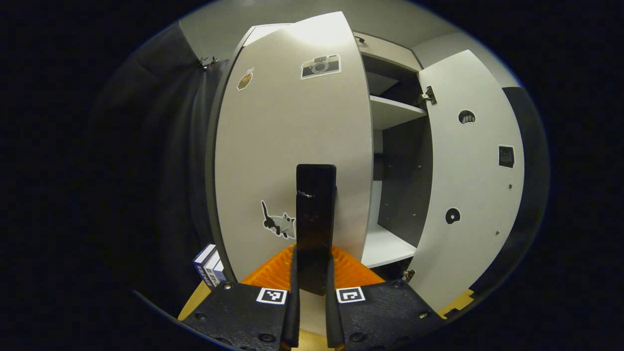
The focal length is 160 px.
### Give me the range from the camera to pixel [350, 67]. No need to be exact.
About 13 cm.

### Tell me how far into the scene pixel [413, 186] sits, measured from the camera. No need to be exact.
About 37 cm.

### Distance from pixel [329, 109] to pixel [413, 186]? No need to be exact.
About 36 cm.

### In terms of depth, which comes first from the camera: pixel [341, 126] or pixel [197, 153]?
Pixel [341, 126].

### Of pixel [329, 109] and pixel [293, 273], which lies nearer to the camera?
Pixel [293, 273].

